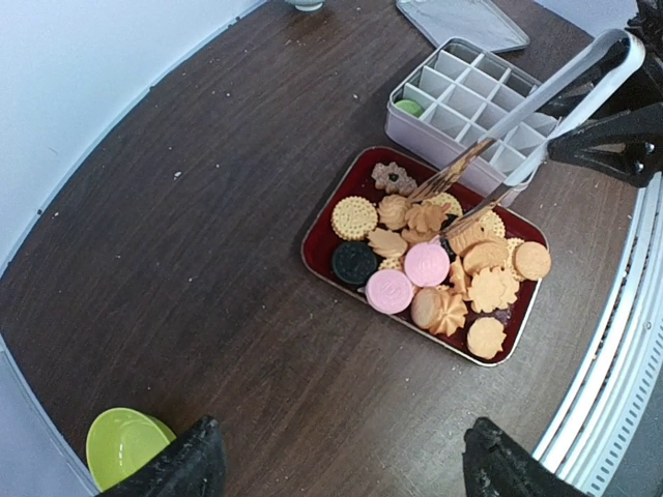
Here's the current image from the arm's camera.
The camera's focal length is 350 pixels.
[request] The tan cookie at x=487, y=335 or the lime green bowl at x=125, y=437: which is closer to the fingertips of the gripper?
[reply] the tan cookie
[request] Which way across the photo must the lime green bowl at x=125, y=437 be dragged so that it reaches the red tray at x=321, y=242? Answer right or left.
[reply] right
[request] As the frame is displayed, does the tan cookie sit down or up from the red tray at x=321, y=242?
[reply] down
